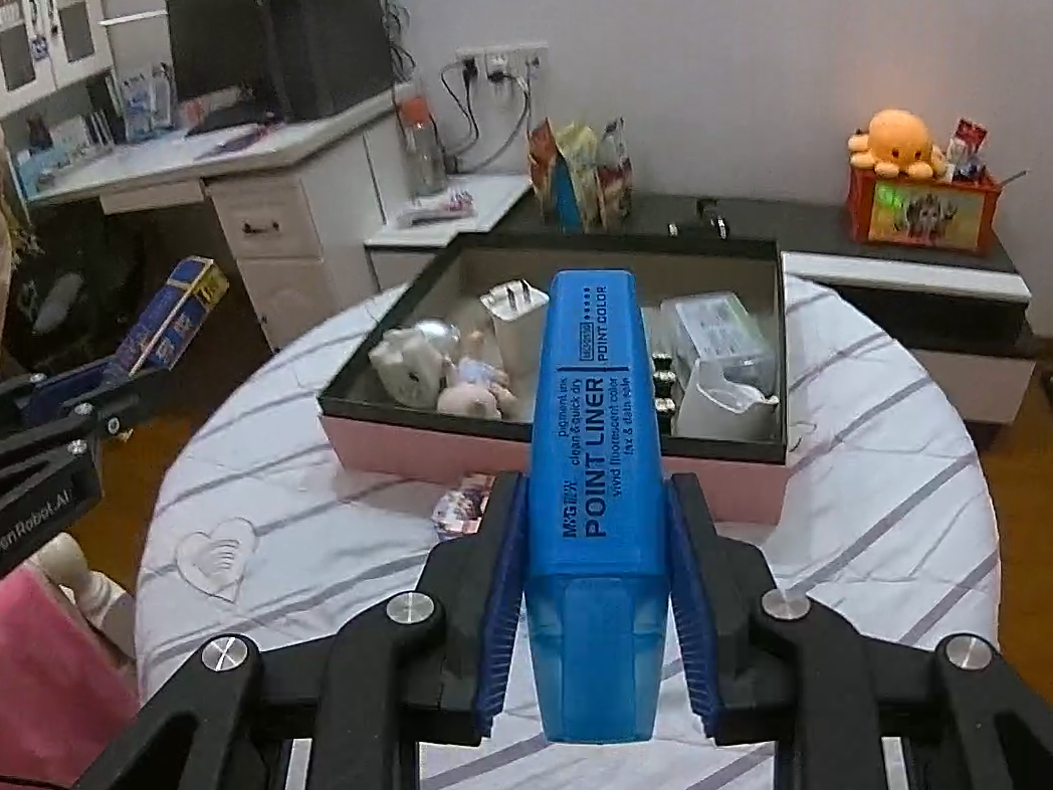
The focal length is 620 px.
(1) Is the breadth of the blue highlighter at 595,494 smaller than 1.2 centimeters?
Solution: No
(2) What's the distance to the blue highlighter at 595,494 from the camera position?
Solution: The camera is 10.5 centimeters from the blue highlighter at 595,494.
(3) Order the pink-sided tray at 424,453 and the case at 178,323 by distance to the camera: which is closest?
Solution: The case, I think.
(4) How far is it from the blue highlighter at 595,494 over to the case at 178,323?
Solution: They're about 18.8 centimeters apart.
